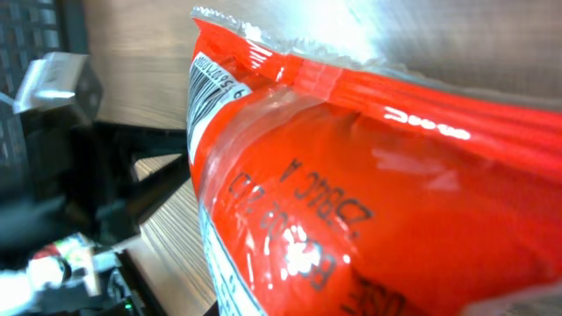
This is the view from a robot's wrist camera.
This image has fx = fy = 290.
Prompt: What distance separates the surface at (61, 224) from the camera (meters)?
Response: 0.154 m

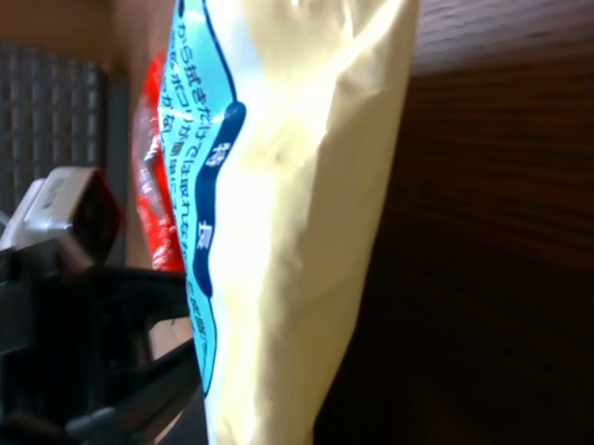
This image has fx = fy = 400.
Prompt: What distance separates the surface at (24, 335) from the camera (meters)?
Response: 0.118 m

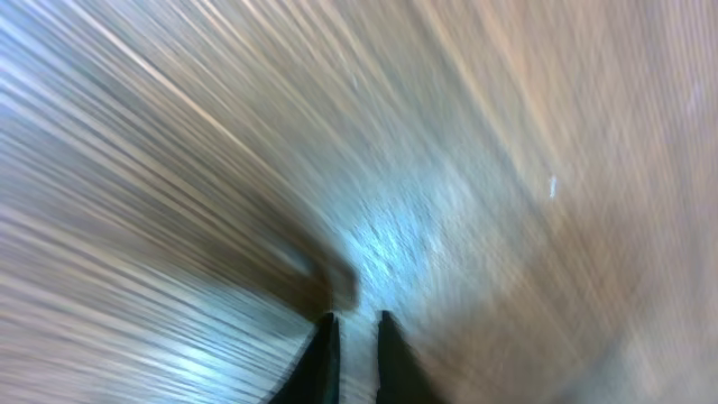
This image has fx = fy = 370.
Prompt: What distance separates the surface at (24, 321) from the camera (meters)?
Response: 0.070 m

